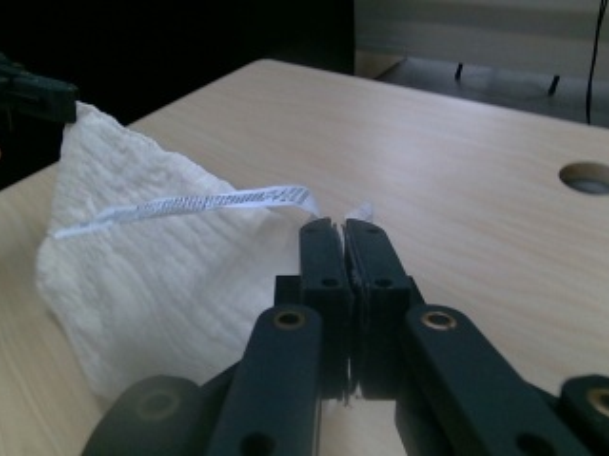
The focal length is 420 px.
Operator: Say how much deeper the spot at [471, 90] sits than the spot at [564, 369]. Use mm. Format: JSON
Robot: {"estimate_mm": 1582}
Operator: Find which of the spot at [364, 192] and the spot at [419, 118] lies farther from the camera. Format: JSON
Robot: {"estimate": "spot at [419, 118]"}
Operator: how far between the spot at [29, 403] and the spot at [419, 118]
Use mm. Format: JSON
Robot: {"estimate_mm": 454}
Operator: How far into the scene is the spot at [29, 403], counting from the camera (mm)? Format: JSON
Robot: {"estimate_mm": 285}
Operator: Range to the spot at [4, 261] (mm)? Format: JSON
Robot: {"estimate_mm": 419}
